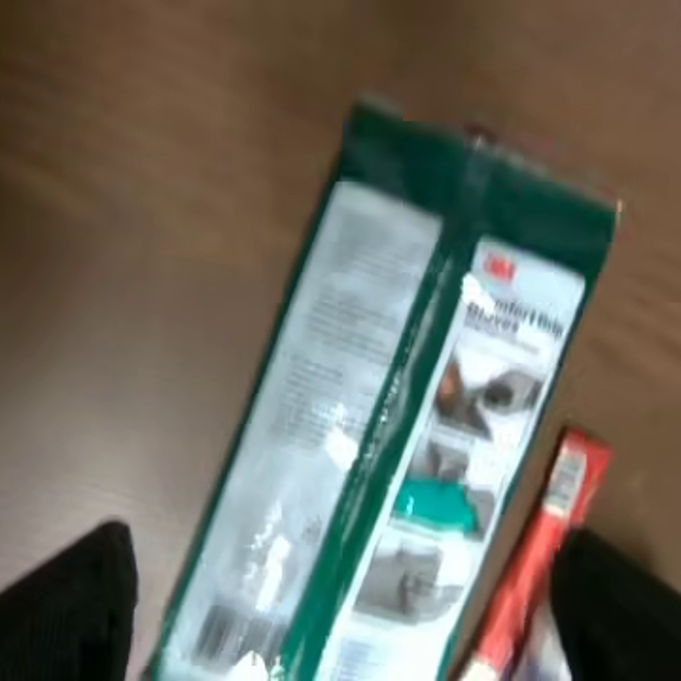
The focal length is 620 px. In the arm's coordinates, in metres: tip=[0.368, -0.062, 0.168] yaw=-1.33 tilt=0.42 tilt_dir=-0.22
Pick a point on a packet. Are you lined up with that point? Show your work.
Packet: pixel (449, 265)
Spot straight below the gripper: (263, 385)
Gap right in the image ~ 0.083 m
Gap up in the image ~ 0.054 m
Image right, in the arm's axes = (cos(yaw), sin(yaw)) = (cos(-1.33), sin(-1.33)) = (0.238, -0.971)
Image up, in the arm's axes = (-sin(yaw), cos(yaw)) = (0.971, 0.238)
Move = gap right * image right + gap up * image up = 0.083 * (0.238, -0.971) + 0.054 * (0.971, 0.238) = (0.072, -0.068) m
New position = tip + move = (0.368, -0.062) + (0.072, -0.068) = (0.440, -0.130) m
Length of the move = sqrt(0.072**2 + (-0.068)**2) = 0.099 m
Lined up (within 0.02 m)? 0.099 >= 0.02, so no
